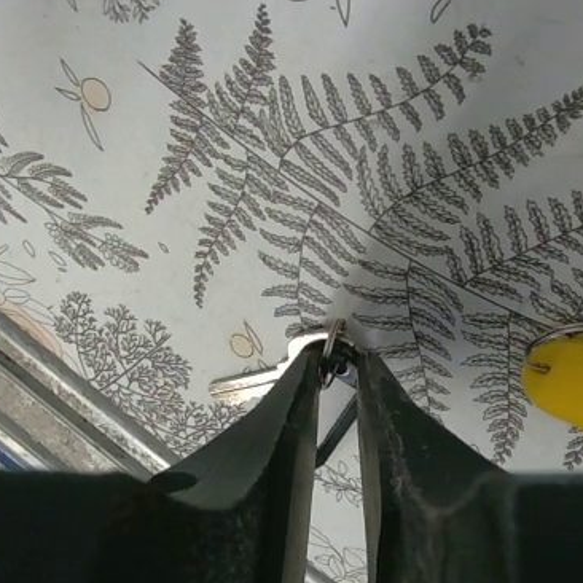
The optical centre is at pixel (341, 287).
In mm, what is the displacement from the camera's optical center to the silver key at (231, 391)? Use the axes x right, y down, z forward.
(-31, 30, 179)

